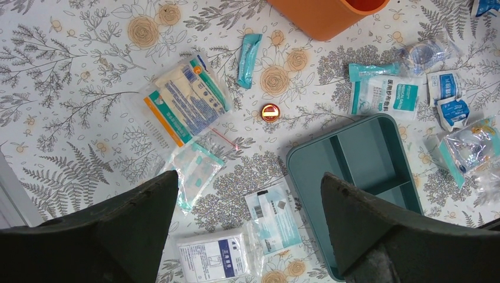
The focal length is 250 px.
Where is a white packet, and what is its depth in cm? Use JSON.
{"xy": [388, 94], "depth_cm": 35.2}
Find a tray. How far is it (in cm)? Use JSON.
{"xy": [358, 152], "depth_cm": 36.5}
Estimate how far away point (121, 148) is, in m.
0.347
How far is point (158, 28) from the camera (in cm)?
32.6
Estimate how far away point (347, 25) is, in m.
0.253
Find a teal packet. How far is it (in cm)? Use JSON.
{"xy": [252, 38], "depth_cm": 32.9}
